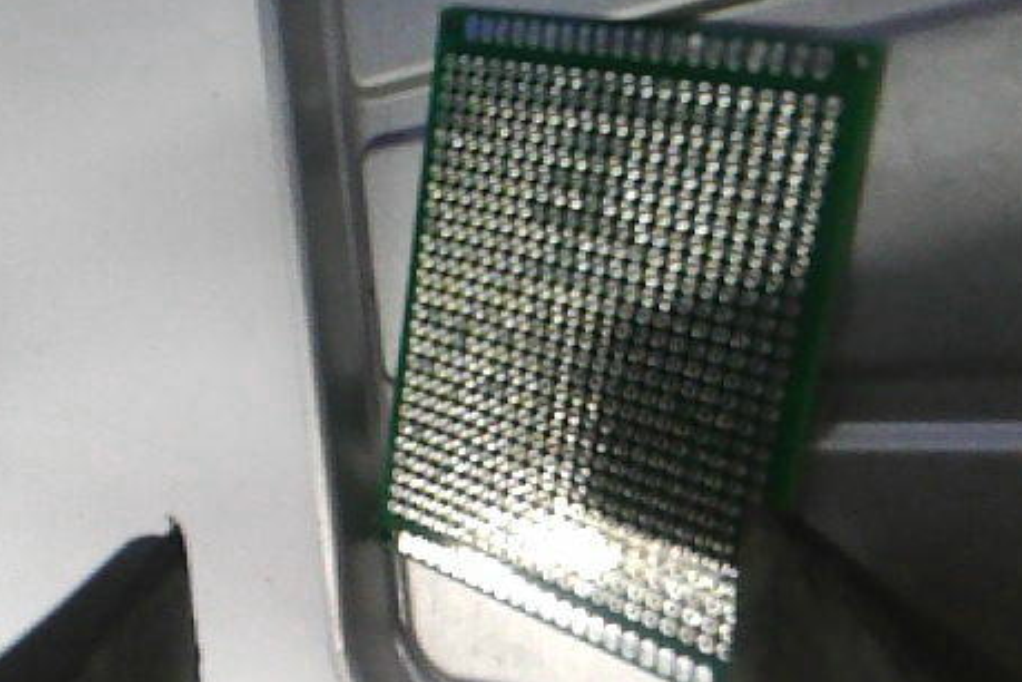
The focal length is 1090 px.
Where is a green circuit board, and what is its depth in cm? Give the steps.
Pixel: (637, 199)
Opposite edges: (553, 622), (666, 24)
Apparent size = √((666 − 553)² + (622 − 24)²) = 609 px
Physical size ≈ 7.9 cm
Depth = focal length × physical size / apparent size = 1090 × 7.9 / 609 = 14.1 cm
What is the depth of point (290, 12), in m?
0.16
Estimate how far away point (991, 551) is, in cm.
11.4
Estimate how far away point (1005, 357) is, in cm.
11.2
